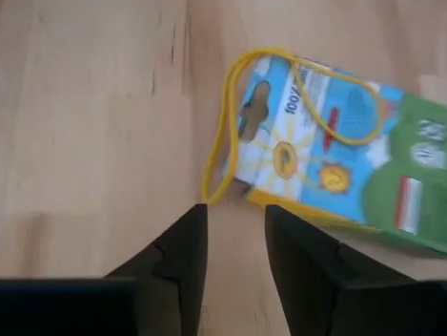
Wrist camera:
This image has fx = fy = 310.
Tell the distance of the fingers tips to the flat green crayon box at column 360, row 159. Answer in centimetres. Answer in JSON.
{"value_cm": 6.8}
